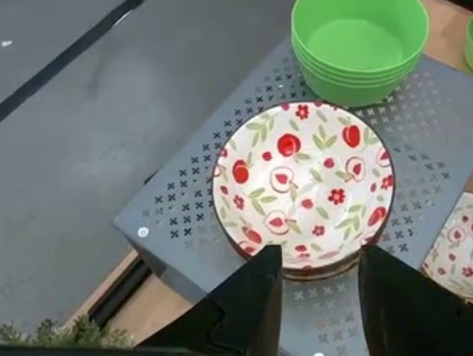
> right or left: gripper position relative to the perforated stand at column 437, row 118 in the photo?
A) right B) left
B
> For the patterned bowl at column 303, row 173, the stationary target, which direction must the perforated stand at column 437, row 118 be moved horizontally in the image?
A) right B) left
B
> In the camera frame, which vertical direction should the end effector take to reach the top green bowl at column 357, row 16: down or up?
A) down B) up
B
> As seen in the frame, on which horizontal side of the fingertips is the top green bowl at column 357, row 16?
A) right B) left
A
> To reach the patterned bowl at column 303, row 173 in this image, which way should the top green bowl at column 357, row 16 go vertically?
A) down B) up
A
